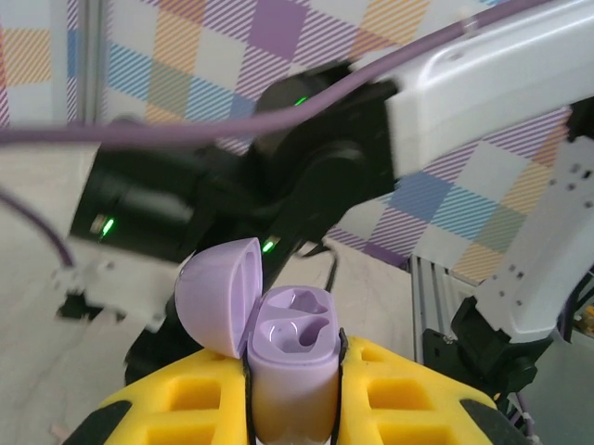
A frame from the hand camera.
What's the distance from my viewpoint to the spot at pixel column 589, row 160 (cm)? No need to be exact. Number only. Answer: 27
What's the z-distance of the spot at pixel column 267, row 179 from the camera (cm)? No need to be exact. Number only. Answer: 18
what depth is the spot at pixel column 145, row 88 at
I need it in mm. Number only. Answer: 731
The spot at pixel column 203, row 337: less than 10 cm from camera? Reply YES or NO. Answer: YES
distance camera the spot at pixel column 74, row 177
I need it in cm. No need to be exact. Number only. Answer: 58
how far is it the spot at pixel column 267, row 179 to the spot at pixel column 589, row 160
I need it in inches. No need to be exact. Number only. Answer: 10
